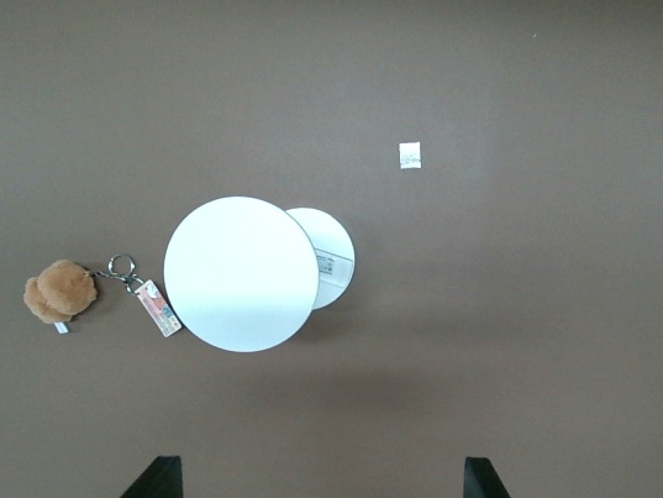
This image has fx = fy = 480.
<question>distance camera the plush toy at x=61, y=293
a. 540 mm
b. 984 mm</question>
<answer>a</answer>
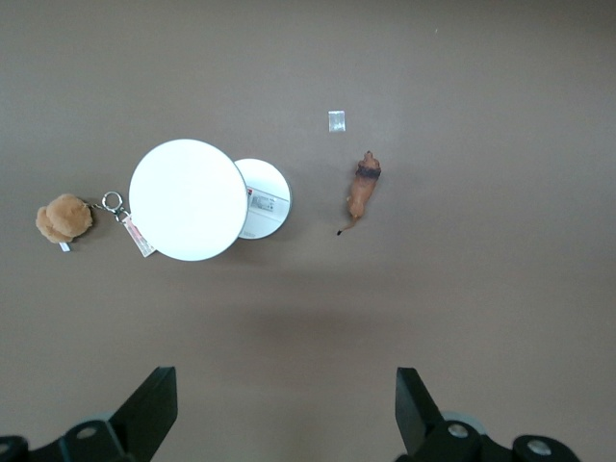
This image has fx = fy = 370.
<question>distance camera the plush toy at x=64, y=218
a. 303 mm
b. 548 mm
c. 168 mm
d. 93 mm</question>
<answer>b</answer>
